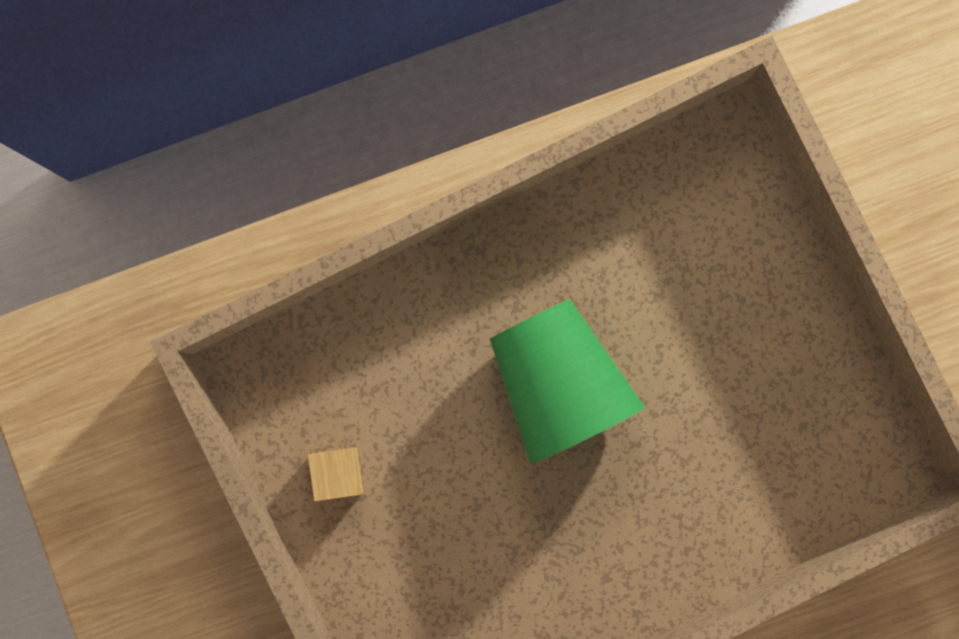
What is the depth value of the cup at (x=560, y=381)?
a. 2.7ft b. 4.5ft
Answer:
b.
Which is closer: the point at (x=290, y=202), the point at (x=556, y=168)?
a. the point at (x=290, y=202) b. the point at (x=556, y=168)
Answer:
b.
Distance of the cube at (x=335, y=473) from the lens?
a. 0.6ft b. 2.3ft c. 4.6ft d. 1.2ft
Answer:
c.
Camera distance of the point at (x=373, y=166)?
a. 2.5ft b. 7.4ft c. 5.1ft d. 3.6ft
Answer:
b.
Find the distance between the cup at (x=560, y=381) and the cube at (x=335, y=473).
a. 0.3ft b. 0.8ft c. 0.5ft d. 0.2ft
Answer:
c.
